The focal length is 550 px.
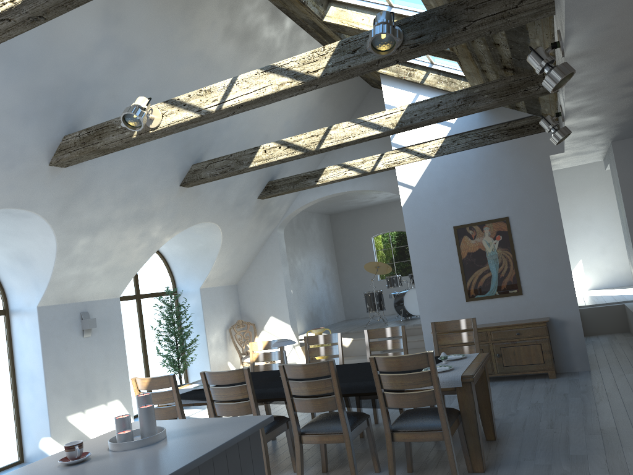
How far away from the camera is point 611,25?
3104 millimetres

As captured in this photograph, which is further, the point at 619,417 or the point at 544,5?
the point at 619,417

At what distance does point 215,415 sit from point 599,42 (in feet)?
12.8

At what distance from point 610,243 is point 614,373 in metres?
6.86

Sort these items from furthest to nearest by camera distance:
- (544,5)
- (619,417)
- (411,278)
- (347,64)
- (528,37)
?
1. (411,278)
2. (619,417)
3. (528,37)
4. (347,64)
5. (544,5)

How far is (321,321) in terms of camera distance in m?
13.7

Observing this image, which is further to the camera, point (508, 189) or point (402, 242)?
point (402, 242)

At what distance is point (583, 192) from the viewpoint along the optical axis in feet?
41.7

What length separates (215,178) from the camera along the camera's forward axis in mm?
6972

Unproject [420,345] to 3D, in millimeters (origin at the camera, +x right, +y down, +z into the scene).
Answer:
(1904, 1972, 10023)

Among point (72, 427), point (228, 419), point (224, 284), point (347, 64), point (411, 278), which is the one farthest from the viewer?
point (411, 278)

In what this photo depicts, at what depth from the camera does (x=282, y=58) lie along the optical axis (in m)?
7.02

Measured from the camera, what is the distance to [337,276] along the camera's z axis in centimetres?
1511

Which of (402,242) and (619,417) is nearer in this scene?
(619,417)

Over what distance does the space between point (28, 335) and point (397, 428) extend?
481 centimetres

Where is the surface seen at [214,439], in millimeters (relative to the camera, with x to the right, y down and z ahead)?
(-516, 1018, 2764)

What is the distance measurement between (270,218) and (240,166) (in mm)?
3084

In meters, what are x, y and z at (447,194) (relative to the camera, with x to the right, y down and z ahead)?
(1.83, -0.60, 7.63)

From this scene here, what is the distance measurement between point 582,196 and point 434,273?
692 centimetres

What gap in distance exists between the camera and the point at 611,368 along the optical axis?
269 inches

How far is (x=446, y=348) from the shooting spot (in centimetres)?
564

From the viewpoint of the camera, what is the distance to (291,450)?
187 inches

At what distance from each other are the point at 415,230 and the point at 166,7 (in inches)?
173
